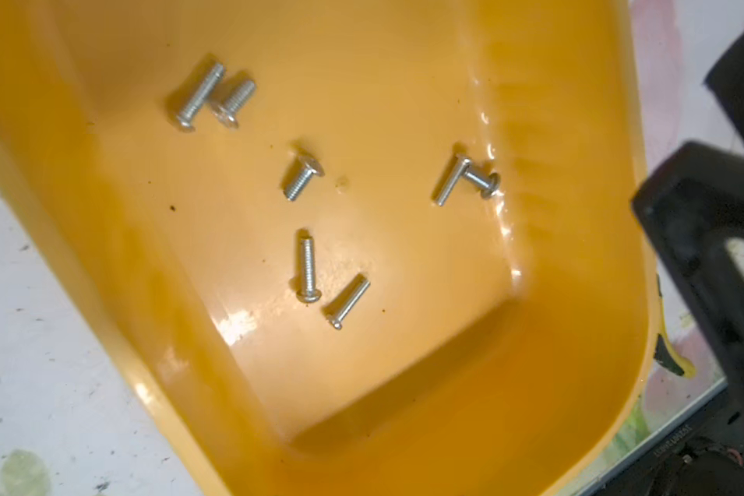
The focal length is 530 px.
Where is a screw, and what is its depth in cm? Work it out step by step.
Position in the image: (215, 72)
Edge pixels: (179, 128), (217, 62)
Apparent size = √((217 - 179)² + (128 - 62)²) = 76 px
Physical size ≈ 2.3 cm
Distance = focal length · physical size / apparent size = 530 · 2.3 / 76 = 16.0 cm
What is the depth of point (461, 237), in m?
0.23
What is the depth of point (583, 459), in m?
0.21
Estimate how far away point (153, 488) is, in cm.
20.4
